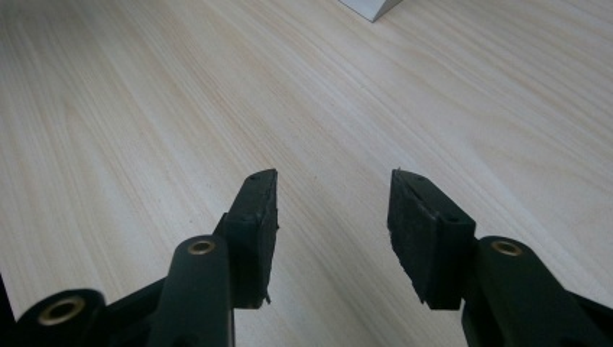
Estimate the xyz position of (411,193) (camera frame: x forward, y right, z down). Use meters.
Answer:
(0.085, 0.029, 0.005)

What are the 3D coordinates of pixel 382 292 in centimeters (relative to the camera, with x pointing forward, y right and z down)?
(14.7, 3.6, 5.6)

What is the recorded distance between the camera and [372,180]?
0.553ft

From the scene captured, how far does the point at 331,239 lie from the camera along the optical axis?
15.8 cm

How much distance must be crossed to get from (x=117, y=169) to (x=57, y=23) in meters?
0.151

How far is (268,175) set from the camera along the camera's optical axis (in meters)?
0.098

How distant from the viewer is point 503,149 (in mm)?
168

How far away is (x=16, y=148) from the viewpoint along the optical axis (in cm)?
20.0

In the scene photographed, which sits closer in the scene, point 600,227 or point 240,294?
point 240,294

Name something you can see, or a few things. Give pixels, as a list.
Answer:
- rack plate (370, 6)

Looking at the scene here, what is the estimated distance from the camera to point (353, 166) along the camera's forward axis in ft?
0.566

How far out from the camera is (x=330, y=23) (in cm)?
21.5

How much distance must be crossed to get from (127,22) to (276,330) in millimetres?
241

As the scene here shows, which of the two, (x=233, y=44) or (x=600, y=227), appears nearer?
(x=600, y=227)

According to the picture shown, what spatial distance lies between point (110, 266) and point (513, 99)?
0.791ft

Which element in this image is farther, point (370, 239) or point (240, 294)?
point (370, 239)

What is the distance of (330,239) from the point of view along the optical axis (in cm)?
15.9

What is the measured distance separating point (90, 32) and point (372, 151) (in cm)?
22.9
